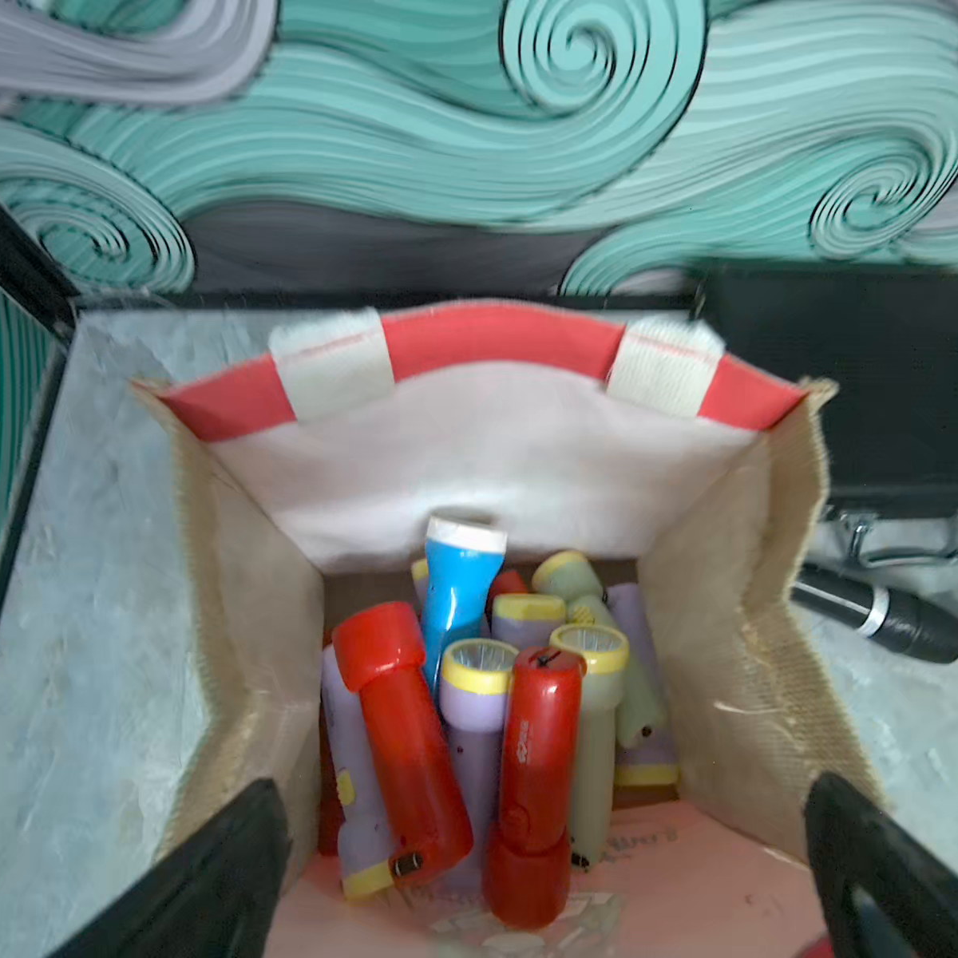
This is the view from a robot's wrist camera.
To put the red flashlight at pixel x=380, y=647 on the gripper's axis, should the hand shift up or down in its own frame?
Down.
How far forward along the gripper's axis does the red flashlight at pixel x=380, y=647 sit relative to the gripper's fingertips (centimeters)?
About 15.8cm.
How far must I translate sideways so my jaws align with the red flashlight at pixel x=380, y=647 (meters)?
Left by 0.087m.
